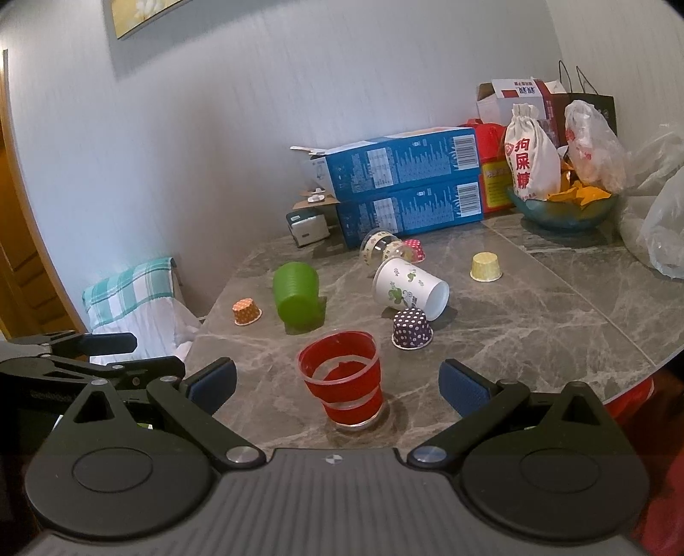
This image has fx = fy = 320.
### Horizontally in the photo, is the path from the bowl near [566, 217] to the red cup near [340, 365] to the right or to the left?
Left

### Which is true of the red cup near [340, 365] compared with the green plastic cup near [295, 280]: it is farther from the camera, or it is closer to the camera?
Closer

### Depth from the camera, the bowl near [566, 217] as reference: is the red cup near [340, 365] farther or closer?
Closer

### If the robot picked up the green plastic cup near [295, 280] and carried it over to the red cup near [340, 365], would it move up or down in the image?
Down

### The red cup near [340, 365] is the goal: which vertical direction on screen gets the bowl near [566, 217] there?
Down

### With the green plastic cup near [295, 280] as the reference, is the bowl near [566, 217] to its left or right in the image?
Right

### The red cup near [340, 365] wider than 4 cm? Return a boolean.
True

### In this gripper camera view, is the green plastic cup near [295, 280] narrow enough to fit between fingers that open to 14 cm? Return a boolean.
True

